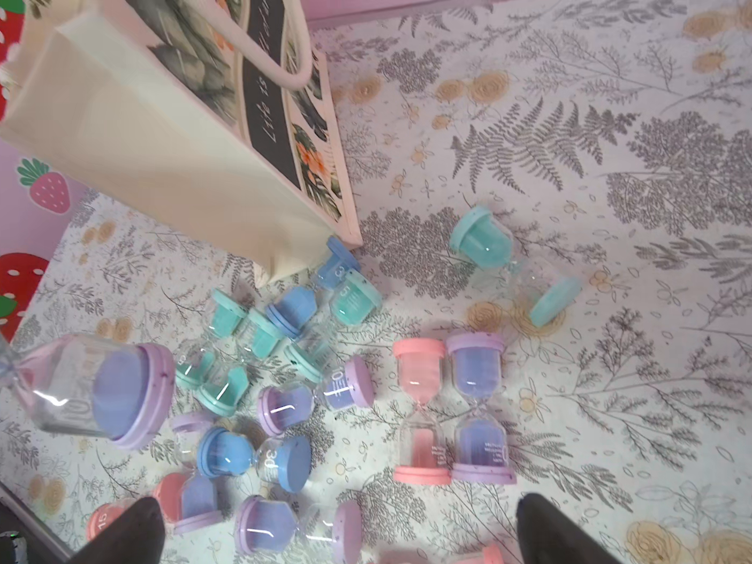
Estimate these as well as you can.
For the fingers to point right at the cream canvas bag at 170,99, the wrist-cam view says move up.
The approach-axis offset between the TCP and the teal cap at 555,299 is 0.179 meters.
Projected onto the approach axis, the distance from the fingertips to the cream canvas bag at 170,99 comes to 0.197 meters.
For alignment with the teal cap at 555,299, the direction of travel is right.
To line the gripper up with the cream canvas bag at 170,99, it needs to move 0.108 meters to the left.
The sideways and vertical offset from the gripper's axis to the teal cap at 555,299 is 0.158 meters to the right and 0.021 meters down.
